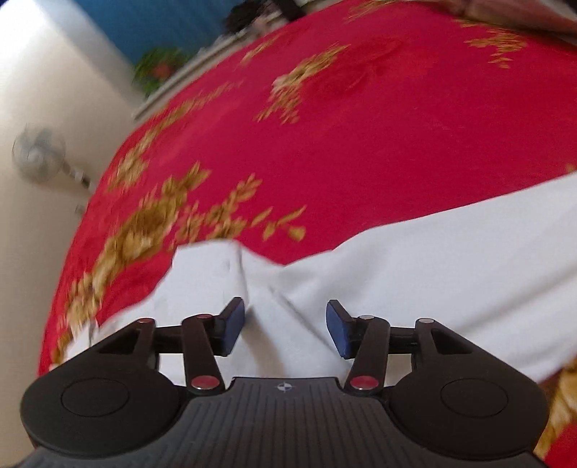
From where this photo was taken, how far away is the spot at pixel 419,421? Roughly 4.1 cm.
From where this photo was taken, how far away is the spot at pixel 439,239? Roughly 16.2 cm.
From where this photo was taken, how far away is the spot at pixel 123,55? Roughly 162.5 cm.
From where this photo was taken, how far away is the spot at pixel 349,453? Roughly 3.6 cm.
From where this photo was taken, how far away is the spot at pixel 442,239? Roughly 16.2 cm.
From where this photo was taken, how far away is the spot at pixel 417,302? Roughly 14.7 cm.
